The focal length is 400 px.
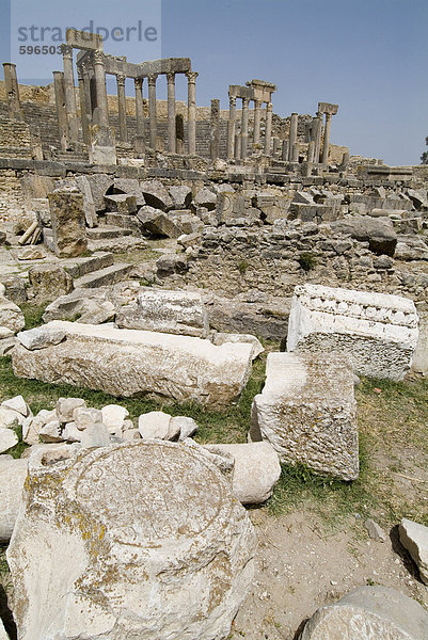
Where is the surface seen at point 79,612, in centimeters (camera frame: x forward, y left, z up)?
(154, 52, -113)

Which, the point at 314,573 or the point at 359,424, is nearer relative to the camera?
the point at 314,573

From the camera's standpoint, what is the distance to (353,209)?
13.9 meters

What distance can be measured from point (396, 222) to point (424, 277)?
5.00m

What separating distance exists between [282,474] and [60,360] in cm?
235

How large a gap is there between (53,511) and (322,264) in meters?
5.42

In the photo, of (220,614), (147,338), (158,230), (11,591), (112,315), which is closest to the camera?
(220,614)

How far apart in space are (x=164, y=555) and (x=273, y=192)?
1520 cm

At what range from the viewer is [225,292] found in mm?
6770

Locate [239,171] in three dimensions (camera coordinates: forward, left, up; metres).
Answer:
(19.52, -1.24, 7.23)

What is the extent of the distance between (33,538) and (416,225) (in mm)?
11389

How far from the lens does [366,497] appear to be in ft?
9.14

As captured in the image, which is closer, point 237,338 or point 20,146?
point 237,338

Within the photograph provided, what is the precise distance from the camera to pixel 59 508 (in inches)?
73.9

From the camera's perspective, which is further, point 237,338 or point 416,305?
point 416,305

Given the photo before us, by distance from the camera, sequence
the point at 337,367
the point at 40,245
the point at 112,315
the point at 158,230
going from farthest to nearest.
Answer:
the point at 158,230 → the point at 40,245 → the point at 112,315 → the point at 337,367

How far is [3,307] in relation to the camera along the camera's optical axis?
4938 millimetres

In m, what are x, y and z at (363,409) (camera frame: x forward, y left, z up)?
(3.71, -1.38, -0.82)

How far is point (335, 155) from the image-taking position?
120ft

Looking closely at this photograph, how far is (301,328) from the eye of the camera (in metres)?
4.23

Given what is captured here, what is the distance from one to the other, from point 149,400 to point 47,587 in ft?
6.64

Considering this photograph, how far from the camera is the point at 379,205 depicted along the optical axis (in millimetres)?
14789

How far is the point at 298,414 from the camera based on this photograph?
285cm
